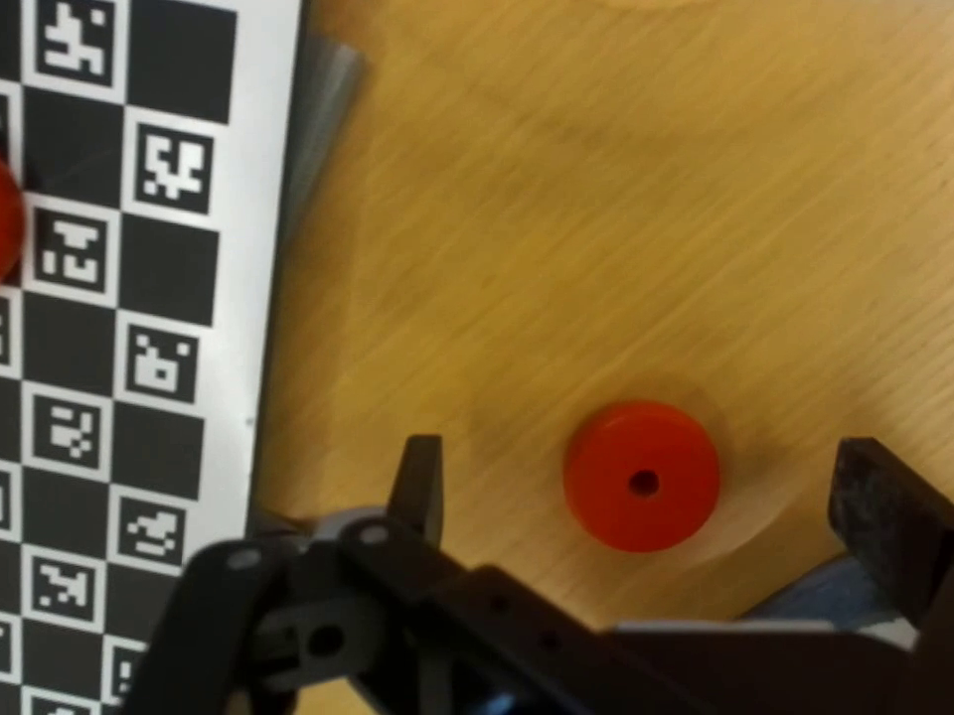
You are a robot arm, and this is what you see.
(1) How wide is the orange disc, for grasping purposes?
Solution: 3.7 centimeters
(2) The orange disc — depth?
Solution: 16.9 centimeters
